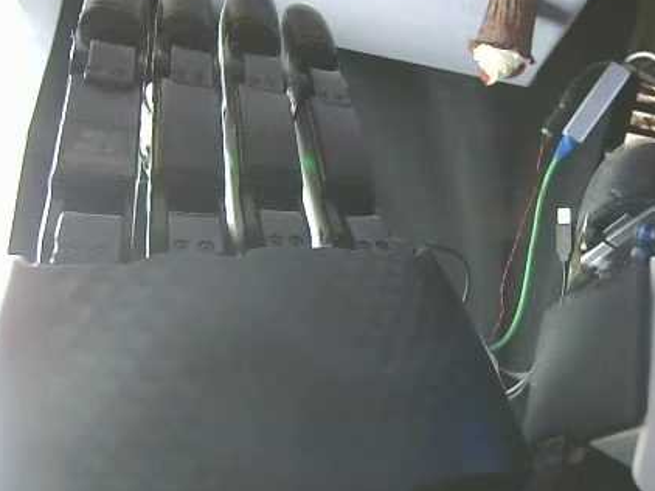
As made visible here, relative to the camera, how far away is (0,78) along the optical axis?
1.727 ft

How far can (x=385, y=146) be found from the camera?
870 millimetres

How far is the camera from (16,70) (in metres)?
0.537

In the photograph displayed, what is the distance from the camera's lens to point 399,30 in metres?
0.631

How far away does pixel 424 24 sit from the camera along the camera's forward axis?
57.9 centimetres

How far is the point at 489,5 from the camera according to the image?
451 mm
